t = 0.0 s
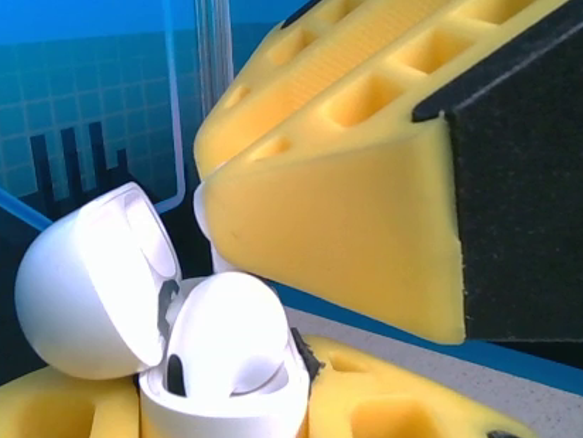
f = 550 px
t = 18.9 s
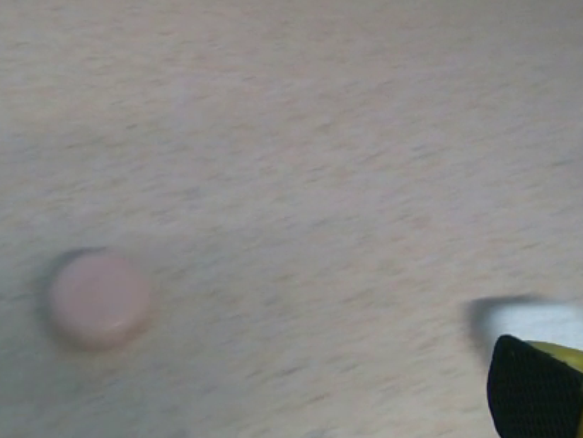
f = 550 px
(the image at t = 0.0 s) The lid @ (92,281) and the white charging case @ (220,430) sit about 24 mm from each other.
